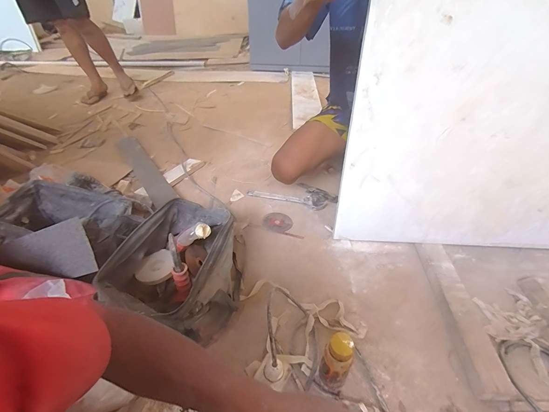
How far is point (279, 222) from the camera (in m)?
0.908
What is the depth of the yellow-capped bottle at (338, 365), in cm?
50.0
